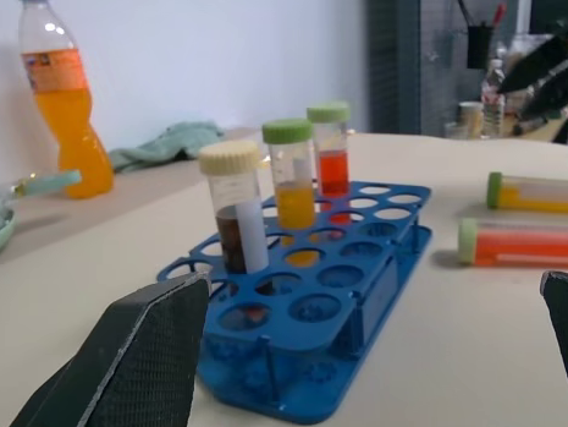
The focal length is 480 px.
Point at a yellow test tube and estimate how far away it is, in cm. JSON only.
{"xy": [535, 195], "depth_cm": 45.7}
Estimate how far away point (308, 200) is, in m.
0.347
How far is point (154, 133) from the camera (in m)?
0.783
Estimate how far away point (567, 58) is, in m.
0.411
